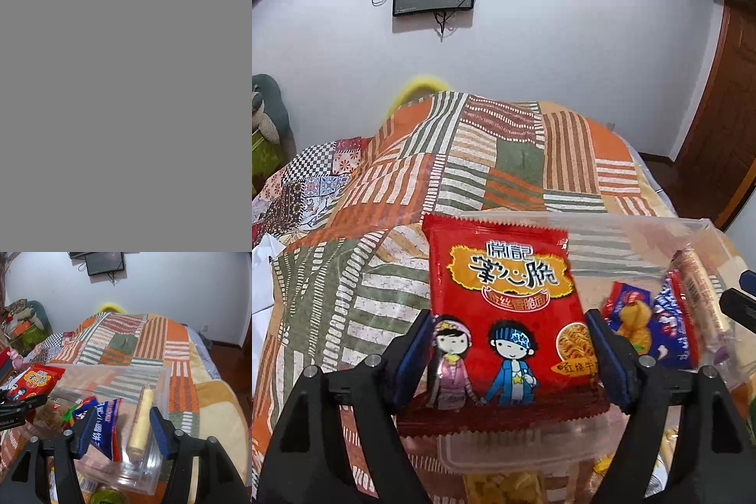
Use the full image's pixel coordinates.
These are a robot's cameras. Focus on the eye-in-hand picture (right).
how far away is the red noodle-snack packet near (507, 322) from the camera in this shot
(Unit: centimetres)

Roughly 9.7 cm.

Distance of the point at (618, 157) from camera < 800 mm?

Yes

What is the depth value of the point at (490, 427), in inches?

Around 3.1 in.

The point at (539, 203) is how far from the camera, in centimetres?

Approximately 42.8 cm.

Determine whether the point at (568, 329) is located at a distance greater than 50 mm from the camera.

Yes

